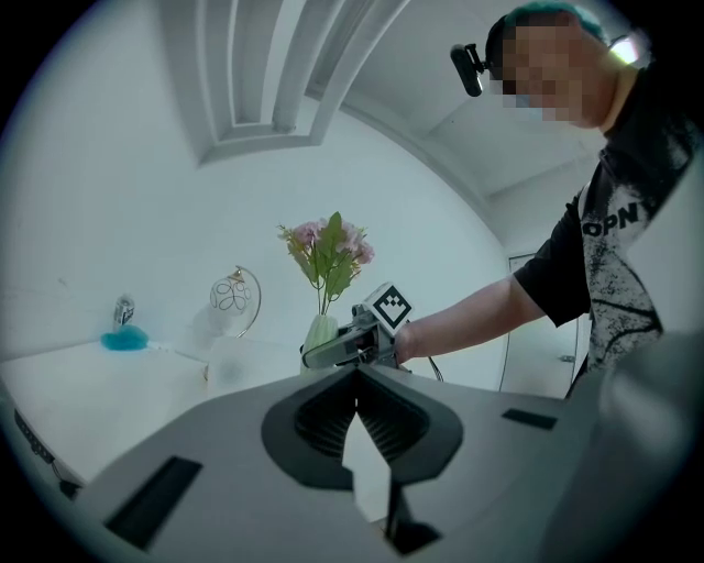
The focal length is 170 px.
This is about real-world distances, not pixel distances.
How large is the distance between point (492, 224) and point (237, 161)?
3329mm

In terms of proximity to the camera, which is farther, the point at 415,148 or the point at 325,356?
the point at 415,148

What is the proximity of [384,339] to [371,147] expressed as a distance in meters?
1.321

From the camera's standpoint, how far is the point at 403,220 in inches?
41.01

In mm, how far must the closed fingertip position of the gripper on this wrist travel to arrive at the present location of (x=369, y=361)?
180

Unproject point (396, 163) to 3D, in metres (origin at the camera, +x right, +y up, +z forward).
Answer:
(0.339, 0.923, 1.108)

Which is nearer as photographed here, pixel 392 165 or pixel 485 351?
pixel 392 165

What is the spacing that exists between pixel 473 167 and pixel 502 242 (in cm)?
123.6

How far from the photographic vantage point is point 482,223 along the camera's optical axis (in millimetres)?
1671

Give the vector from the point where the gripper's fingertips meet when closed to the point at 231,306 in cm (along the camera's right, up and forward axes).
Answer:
(-38.0, -2.2, 33.1)

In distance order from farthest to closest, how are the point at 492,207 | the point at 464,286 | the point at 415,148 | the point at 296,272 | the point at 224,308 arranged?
the point at 492,207
the point at 415,148
the point at 464,286
the point at 296,272
the point at 224,308

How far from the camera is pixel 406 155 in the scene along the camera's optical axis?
3.888 feet

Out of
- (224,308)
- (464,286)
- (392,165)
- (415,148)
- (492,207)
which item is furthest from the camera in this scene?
(492,207)

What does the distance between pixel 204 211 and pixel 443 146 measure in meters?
2.633

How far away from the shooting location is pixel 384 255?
36.83 inches

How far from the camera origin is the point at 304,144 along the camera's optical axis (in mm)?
798

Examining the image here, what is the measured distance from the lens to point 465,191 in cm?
202.1

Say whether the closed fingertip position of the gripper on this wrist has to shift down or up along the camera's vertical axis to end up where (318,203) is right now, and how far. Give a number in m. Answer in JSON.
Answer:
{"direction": "up", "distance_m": 0.453}

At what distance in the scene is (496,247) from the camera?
180.7 cm

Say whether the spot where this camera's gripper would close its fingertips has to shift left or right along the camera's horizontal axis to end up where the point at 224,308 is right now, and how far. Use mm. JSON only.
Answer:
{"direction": "left", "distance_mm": 400}

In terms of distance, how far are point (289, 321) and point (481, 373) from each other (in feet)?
6.233

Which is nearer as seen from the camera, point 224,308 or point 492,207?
point 224,308

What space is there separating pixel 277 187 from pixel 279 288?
50.1 centimetres

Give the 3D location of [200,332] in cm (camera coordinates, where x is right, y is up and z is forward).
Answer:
(-61.4, -20.6, 51.5)

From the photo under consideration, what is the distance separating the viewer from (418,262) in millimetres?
1055

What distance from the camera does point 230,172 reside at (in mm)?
617

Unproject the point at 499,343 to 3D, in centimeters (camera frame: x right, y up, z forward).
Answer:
(183.3, -77.4, 159.8)
